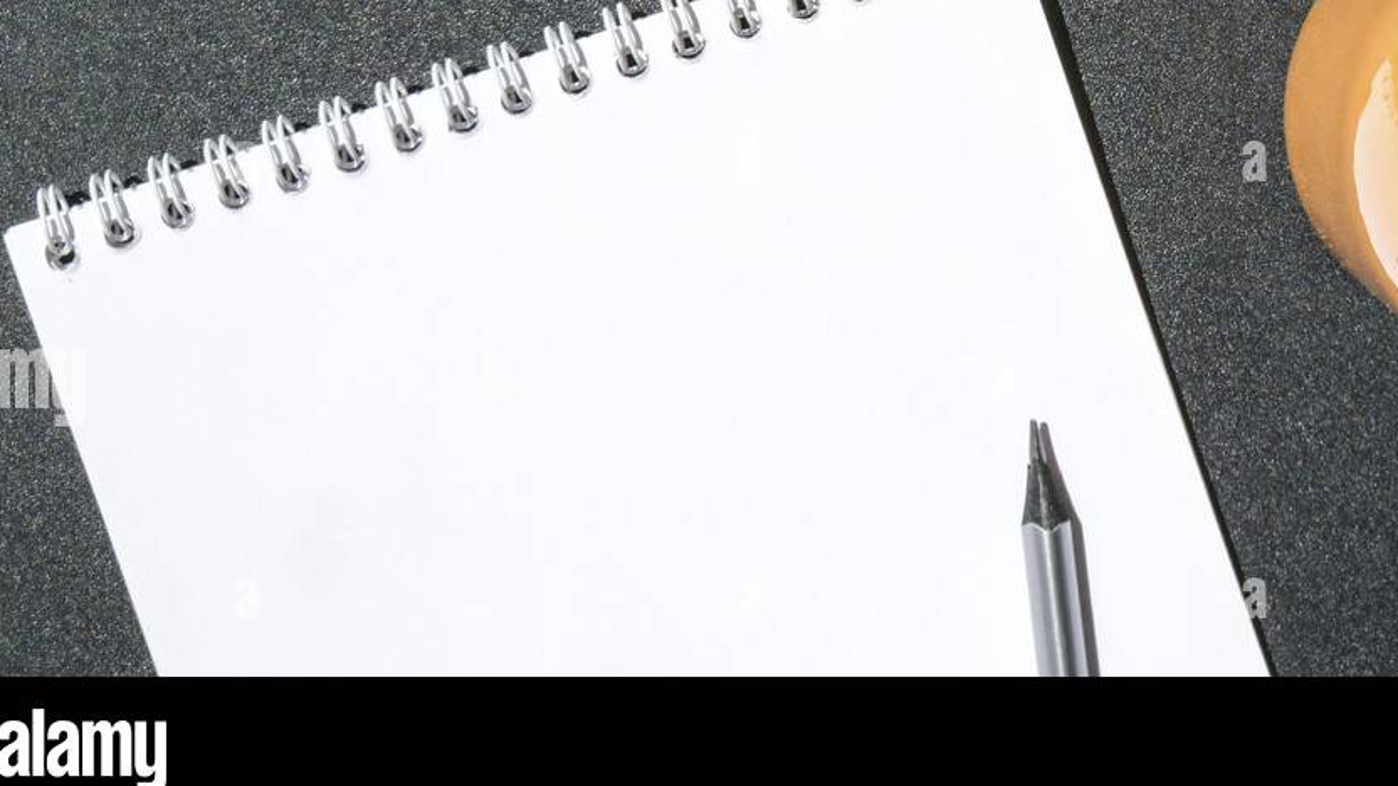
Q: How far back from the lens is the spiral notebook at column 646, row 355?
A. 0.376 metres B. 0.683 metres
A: A
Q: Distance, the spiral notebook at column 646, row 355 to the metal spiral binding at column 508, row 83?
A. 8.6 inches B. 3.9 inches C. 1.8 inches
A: C
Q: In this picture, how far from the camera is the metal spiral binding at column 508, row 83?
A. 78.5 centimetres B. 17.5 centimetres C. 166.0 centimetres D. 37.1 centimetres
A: D
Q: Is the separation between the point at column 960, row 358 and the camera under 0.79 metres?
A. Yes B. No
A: A
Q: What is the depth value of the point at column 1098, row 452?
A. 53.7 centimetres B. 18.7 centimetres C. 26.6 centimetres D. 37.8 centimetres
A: D
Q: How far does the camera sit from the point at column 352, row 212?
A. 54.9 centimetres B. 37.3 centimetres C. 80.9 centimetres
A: B
